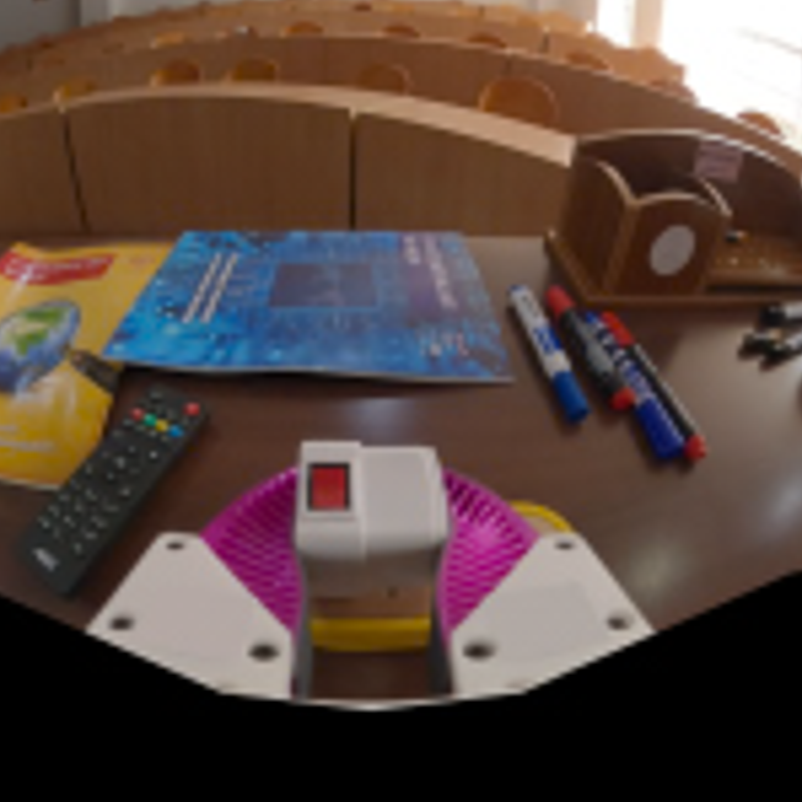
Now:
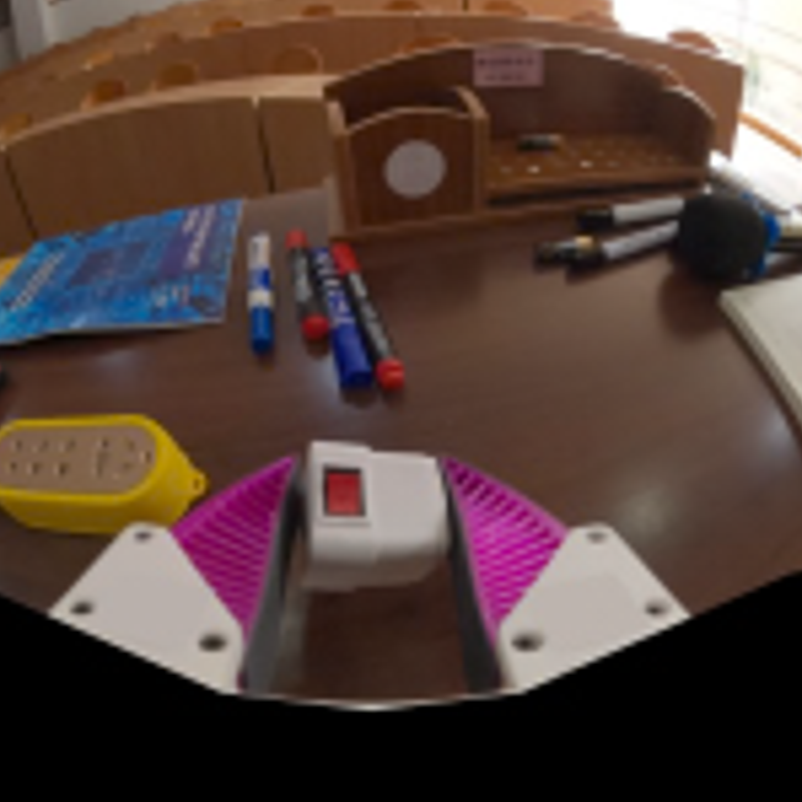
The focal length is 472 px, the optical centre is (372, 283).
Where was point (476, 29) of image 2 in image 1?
[562, 78]
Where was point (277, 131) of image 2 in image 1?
[370, 149]
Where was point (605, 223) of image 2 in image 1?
[779, 318]
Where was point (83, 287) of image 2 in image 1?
[302, 311]
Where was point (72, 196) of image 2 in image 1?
[130, 174]
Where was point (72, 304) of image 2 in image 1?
[298, 332]
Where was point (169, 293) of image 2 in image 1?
[441, 340]
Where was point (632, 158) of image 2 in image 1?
[788, 261]
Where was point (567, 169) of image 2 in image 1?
[752, 264]
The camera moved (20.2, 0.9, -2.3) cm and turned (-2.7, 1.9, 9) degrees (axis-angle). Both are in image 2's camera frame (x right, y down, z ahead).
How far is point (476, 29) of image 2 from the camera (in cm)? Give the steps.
Match in image 1: (562, 78)
Lens distortion: too large to triangulate
Depth ≈ 220.2 cm
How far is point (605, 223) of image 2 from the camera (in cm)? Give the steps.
Match in image 1: (779, 318)
Lens distortion: too large to triangulate
Depth ≈ 37.9 cm
